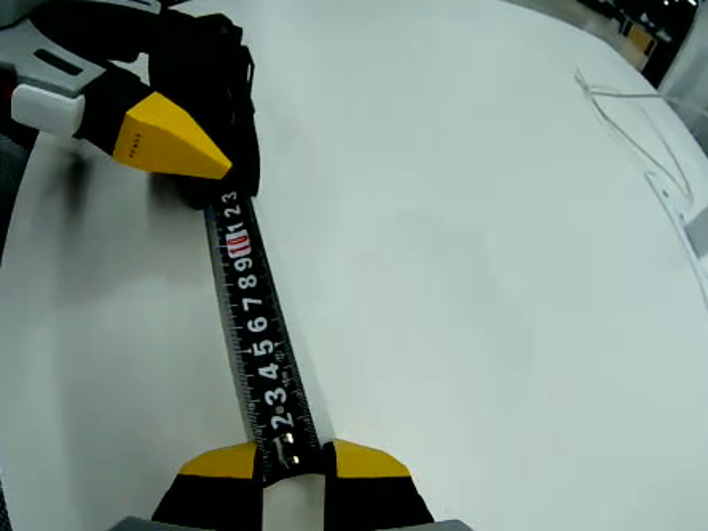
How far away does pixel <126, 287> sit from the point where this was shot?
Maybe 13.8 cm.
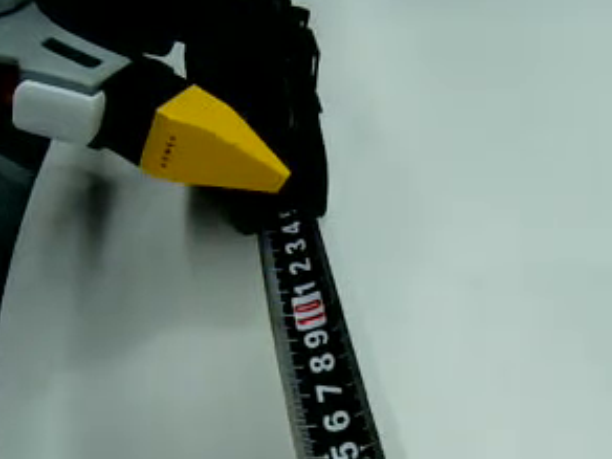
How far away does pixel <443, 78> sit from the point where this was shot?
Maybe 24.1 cm.
